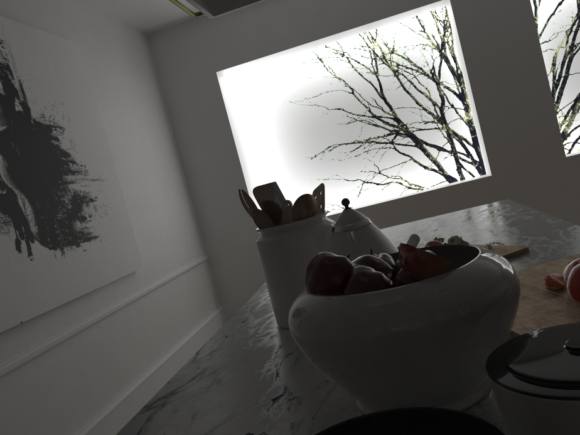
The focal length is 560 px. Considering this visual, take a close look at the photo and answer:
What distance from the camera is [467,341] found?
55 cm

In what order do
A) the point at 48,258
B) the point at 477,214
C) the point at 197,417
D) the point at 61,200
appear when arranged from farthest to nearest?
the point at 61,200, the point at 48,258, the point at 477,214, the point at 197,417

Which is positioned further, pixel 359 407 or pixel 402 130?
pixel 402 130

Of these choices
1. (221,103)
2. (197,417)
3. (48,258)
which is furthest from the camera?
(221,103)

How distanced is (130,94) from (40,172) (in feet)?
4.52

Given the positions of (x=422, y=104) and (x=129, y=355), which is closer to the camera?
(x=129, y=355)

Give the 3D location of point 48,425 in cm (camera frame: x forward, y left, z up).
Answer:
(221, 97, -83)

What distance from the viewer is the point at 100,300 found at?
2774 millimetres

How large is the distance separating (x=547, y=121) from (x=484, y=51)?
25.2 inches

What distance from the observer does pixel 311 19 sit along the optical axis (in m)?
4.03

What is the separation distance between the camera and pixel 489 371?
48cm

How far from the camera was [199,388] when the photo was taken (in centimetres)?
90

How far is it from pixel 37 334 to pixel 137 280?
93cm

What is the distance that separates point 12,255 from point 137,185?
136 cm

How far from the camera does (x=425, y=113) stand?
14.3 feet

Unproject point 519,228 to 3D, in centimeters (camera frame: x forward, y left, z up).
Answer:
(156, -64, -3)

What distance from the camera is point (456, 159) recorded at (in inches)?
171

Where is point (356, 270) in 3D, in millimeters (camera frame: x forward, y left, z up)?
(626, -74, -59)

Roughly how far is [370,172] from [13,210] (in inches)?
113

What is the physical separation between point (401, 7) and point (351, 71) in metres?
0.66

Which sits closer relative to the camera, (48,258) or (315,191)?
(315,191)

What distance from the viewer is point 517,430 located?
447mm

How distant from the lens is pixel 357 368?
1.88ft
